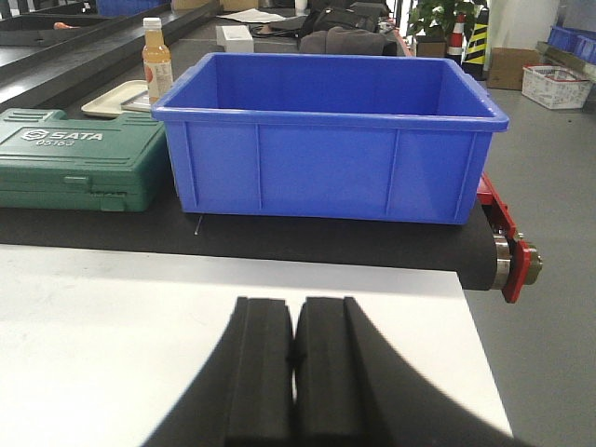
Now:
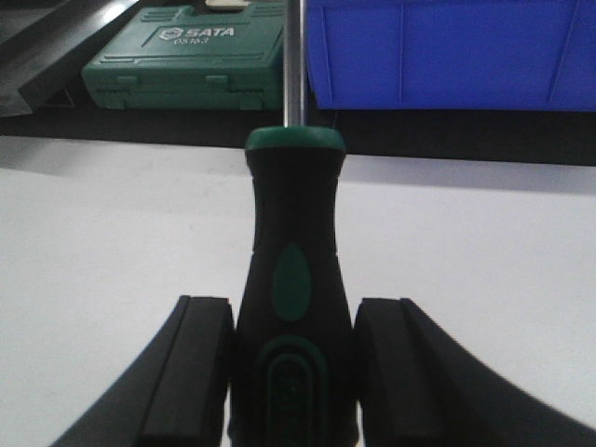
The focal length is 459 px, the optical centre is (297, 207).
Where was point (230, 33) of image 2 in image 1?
[98, 137]
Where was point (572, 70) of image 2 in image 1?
[400, 188]
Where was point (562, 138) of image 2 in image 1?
[398, 245]
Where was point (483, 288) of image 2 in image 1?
hidden
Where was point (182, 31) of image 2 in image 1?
[48, 133]
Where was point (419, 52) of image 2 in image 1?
[274, 166]
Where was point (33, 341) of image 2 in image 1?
out of view
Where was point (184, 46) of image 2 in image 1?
[47, 147]
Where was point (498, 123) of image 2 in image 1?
[346, 231]
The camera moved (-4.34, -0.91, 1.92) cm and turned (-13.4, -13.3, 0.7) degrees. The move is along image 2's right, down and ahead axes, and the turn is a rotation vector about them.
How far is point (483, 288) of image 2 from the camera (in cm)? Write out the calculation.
Same point in image 1: hidden, so can't triangulate
Depth ~ 48.9 cm
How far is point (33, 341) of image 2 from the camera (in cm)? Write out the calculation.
Same point in image 1: out of view, so can't triangulate
Depth ~ 51.7 cm
